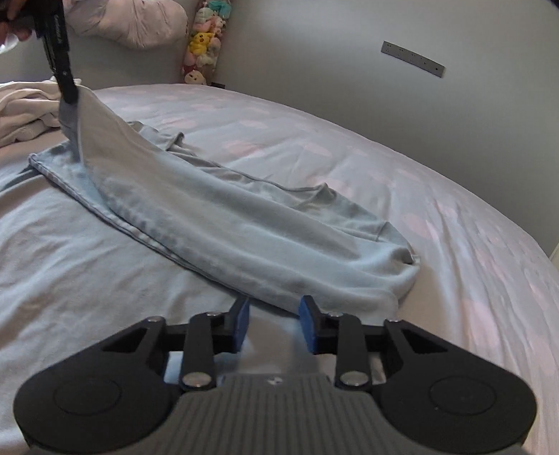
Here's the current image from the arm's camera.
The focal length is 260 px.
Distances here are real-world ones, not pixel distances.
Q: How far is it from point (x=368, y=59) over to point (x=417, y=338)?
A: approx. 1.874 meters
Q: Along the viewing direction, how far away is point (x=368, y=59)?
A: approx. 1.456 meters
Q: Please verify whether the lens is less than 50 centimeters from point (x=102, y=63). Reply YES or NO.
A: NO
